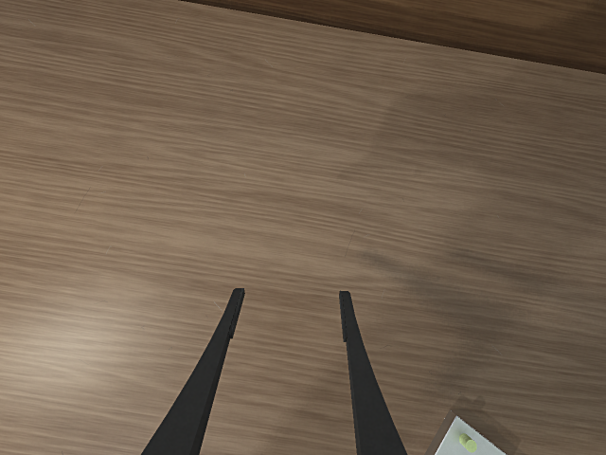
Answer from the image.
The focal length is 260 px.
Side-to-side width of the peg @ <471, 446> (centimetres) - 0.8 centimeters
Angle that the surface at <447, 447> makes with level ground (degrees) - 0 degrees
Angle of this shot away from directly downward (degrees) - 11 degrees
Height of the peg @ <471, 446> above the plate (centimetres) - 0.8 centimeters
